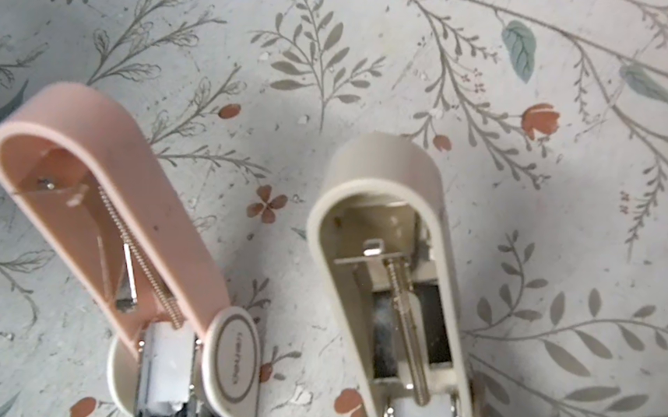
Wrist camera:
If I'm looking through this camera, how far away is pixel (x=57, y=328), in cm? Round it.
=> 18 centimetres
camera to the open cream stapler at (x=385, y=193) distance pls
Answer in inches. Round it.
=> 3 inches
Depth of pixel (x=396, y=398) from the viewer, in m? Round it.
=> 0.11 metres
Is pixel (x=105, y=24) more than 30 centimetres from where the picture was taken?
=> no
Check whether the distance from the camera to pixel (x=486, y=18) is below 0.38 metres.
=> yes
